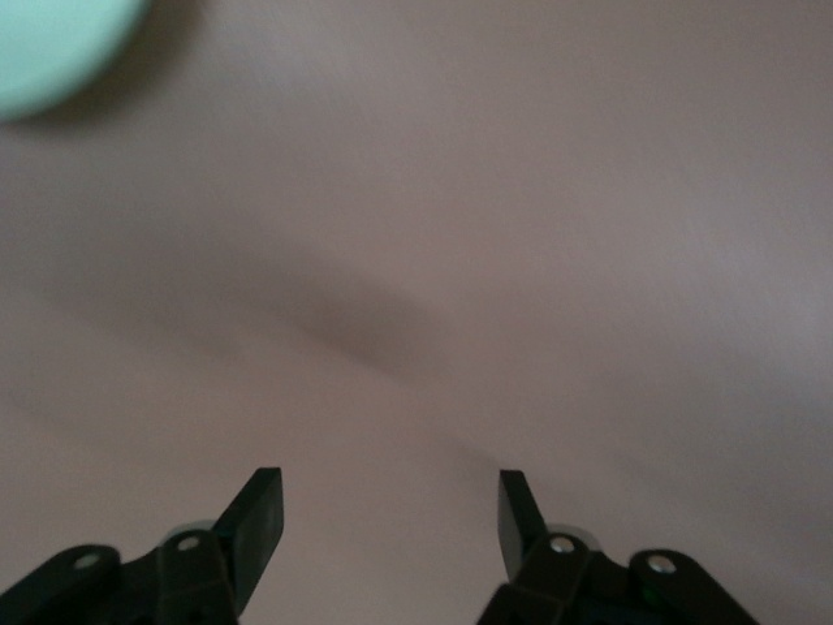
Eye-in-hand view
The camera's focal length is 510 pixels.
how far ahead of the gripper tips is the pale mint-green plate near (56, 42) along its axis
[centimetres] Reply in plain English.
About 6.9 centimeters along the axis.
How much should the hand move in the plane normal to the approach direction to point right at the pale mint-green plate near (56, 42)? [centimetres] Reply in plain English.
It's 14.8 centimeters left and 17.7 centimeters up in the gripper's frame.
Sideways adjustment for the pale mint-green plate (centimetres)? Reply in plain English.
Maybe 14.8 centimeters left.
